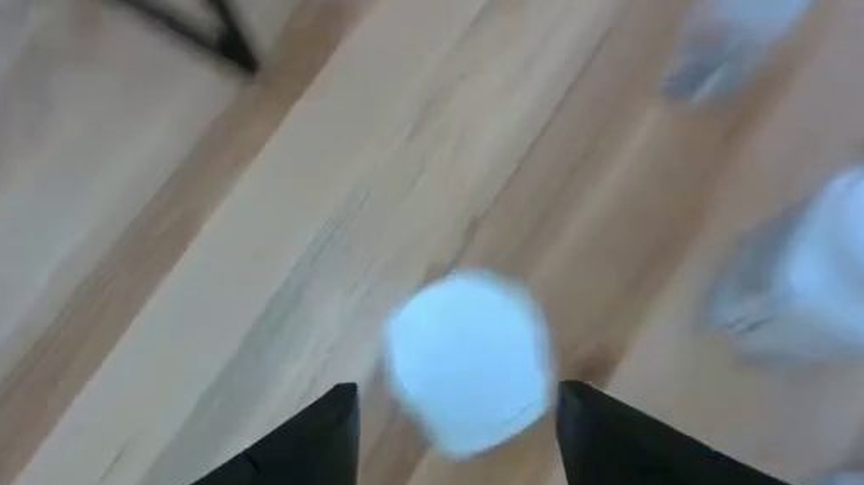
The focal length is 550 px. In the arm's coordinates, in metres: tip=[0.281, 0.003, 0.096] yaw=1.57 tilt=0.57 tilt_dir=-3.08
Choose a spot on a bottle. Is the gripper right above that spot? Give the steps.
Bottle: pixel (830, 283)
Spot straight below the gripper: (452, 413)
Gap right in the image ≈ 0.107 m
Gap up in the image ≈ 0.035 m
Image right, in the arm's axes = (cos(yaw), sin(yaw)) = (cos(1.57), sin(1.57)) = (0.001, 1.000)
Image up, in the arm's axes = (-sin(yaw), cos(yaw)) = (-1.000, 0.001)
Move = gap right × image right + gap up × image up = 0.107 × (0.001, 1.000) + 0.035 × (-1.000, 0.001) = (-0.035, 0.107) m
Target = tip + move = (0.281, 0.003) + (-0.035, 0.107) = (0.246, 0.110) m
Distance to move = √((-0.035)² + 0.107²) = 0.113 m
Lined up (within 0.02 m)? 0.113 ≥ 0.02, so no
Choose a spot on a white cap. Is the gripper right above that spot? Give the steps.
White cap: pixel (471, 368)
Spot straight below the gripper: (452, 413)
Gap right in the image ≈ 0.005 m
Gap up in the image ≈ 0.011 m
Image right, in the arm's axes = (cos(yaw), sin(yaw)) = (cos(1.57), sin(1.57)) = (0.001, 1.000)
Image up, in the arm's axes = (-sin(yaw), cos(yaw)) = (-1.000, 0.001)
Move = gap right × image right + gap up × image up = 0.005 × (0.001, 1.000) + 0.011 × (-1.000, 0.001) = (-0.011, 0.005) m
Target = tip + move = (0.281, 0.003) + (-0.011, 0.005) = (0.270, 0.008) m
Distance to move = √((-0.011)² + 0.005²) = 0.012 m
Lined up (within 0.02 m)? 0.012 < 0.02, so yes
